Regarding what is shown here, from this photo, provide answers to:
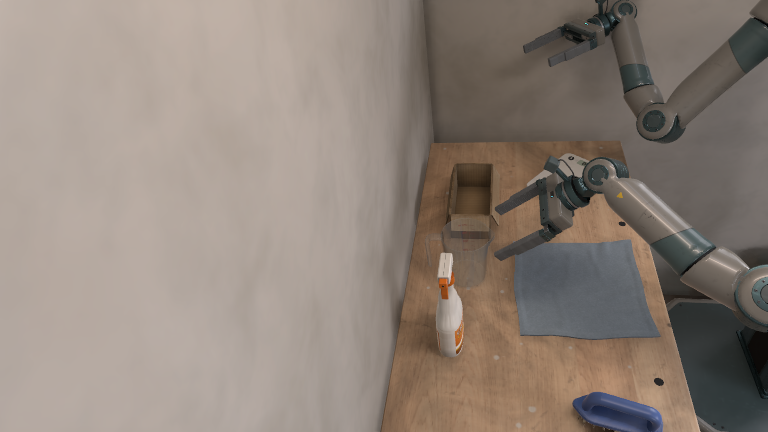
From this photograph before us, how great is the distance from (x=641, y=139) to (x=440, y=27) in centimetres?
79.4

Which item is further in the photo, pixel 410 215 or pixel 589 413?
pixel 410 215

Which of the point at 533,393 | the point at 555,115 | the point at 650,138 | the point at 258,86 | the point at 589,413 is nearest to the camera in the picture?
the point at 258,86

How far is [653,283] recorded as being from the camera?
1289mm

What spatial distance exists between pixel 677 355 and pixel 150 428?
1118 mm

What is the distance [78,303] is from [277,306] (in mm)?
287

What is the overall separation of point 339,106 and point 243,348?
0.416 metres

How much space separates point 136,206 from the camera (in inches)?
13.84

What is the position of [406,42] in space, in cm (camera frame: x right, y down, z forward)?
(5.7, -44.3, 135.6)

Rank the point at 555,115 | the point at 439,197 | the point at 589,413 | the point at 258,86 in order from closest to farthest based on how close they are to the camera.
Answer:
the point at 258,86 → the point at 589,413 → the point at 439,197 → the point at 555,115

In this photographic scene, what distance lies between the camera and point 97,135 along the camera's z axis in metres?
0.317

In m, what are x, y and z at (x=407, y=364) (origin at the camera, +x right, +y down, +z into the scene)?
(0.054, 0.339, 1.212)

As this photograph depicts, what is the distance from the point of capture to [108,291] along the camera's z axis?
1.074ft

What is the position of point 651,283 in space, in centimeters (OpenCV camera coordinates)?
(65.0, 16.4, 129.0)

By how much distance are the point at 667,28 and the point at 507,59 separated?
0.464m

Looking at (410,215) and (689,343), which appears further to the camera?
(689,343)

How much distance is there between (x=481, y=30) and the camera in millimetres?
1660

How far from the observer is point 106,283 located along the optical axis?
32.6cm

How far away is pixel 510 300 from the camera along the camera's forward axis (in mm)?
1307

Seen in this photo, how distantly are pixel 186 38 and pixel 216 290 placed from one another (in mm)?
205

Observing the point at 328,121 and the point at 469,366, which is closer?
the point at 328,121

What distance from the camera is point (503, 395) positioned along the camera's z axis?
3.694 feet

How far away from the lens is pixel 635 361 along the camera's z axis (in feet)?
3.754
